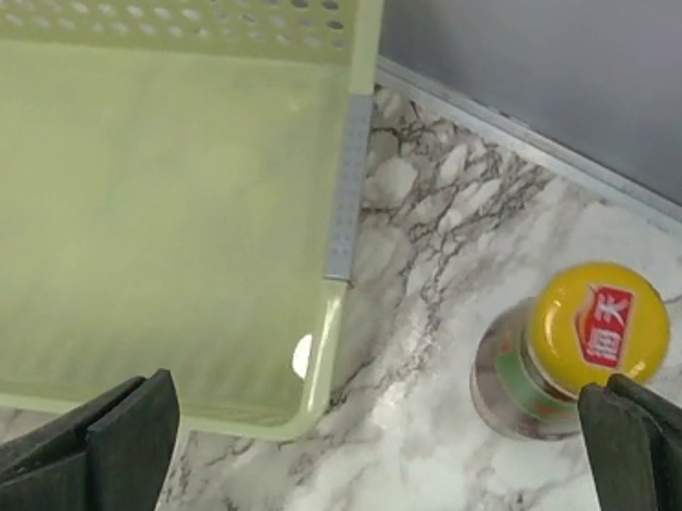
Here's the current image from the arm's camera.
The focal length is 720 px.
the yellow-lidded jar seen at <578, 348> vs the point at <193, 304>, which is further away The point at <193, 304>
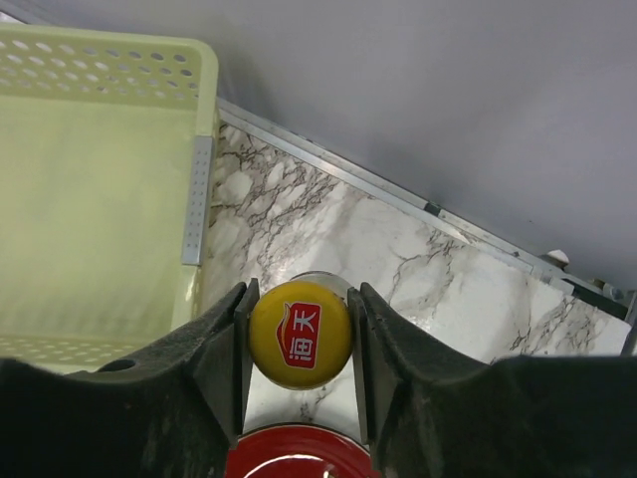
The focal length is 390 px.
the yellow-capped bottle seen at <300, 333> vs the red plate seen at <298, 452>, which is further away The red plate
